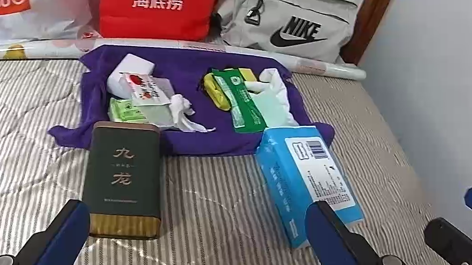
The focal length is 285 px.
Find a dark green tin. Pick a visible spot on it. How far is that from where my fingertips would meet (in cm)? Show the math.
Where the fingertips would meet: at (197, 198), depth ≈ 13.1 cm
Dark green tin: at (124, 181), depth ≈ 26.9 cm
Forward = object depth − fingertip depth = 26.9 − 13.1 = 13.8 cm
Right of the fingertips ≈ -7.2 cm
Down from the fingertips ≈ 2.1 cm
Straight-line distance = √(forward² + right² + down²) = √(13.8² + (-7.2)² + 2.1²) = 15.7 cm
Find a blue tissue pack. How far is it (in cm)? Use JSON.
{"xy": [307, 178], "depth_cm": 31.9}
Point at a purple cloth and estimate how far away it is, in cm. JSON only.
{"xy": [189, 74], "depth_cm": 50.8}
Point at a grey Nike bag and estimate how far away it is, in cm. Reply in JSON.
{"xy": [288, 22], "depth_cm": 55.0}
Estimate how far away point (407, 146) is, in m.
0.61
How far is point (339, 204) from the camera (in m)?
0.30
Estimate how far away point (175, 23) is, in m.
0.55
